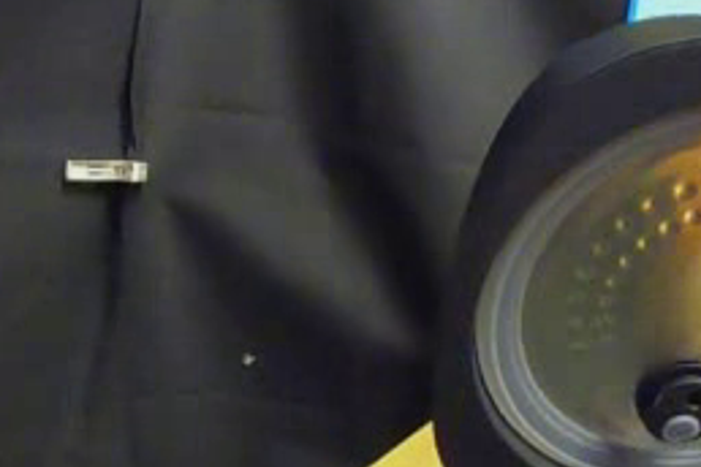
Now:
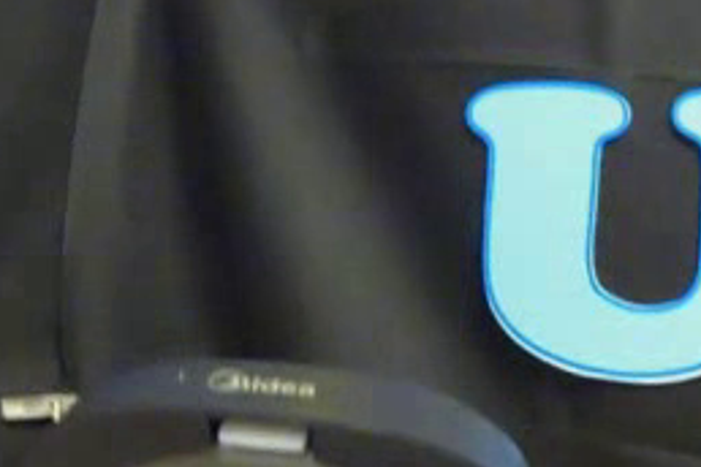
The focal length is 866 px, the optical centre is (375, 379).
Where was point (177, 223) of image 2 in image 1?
out of view
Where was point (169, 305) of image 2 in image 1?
[260, 75]
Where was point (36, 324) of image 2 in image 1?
[104, 86]
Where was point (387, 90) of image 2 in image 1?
out of view
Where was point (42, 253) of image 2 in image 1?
[119, 17]
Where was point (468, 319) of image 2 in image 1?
hidden
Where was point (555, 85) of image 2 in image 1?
out of view
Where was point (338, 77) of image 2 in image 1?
out of view
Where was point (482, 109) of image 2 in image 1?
out of view
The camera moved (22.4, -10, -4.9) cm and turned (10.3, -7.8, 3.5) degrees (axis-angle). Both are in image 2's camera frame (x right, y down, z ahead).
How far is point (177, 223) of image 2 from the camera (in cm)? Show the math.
Same point in image 1: out of view, so can't triangulate
Depth ≈ 99.9 cm
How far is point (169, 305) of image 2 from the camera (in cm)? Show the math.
Same point in image 1: (260, 75)
Lens distortion: too large to triangulate
Depth ≈ 101.3 cm
